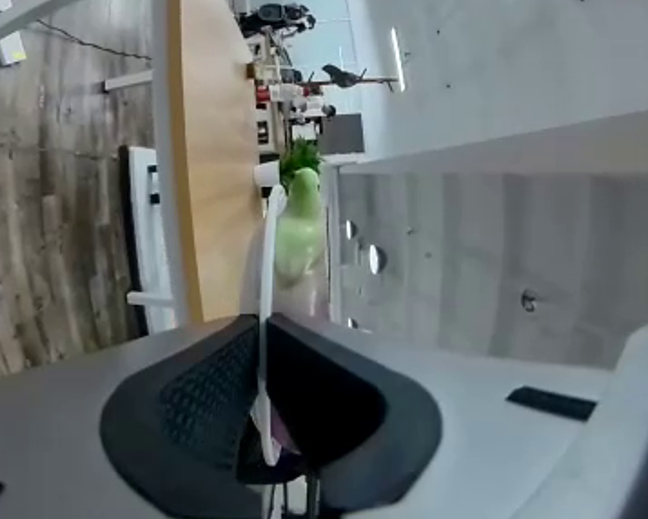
the spot at pixel (425, 2) distance to camera (metres): 3.56
depth to the spot at pixel (376, 102) (metres): 5.12
larger camera distance the spot at pixel (46, 247) or the spot at pixel (365, 93): spot at pixel (365, 93)
the spot at pixel (445, 75) distance from lens (metres): 3.90
sensor-to-spot at pixel (432, 314) distance (metres): 5.62
depth at the spot at pixel (443, 342) (metres): 5.25
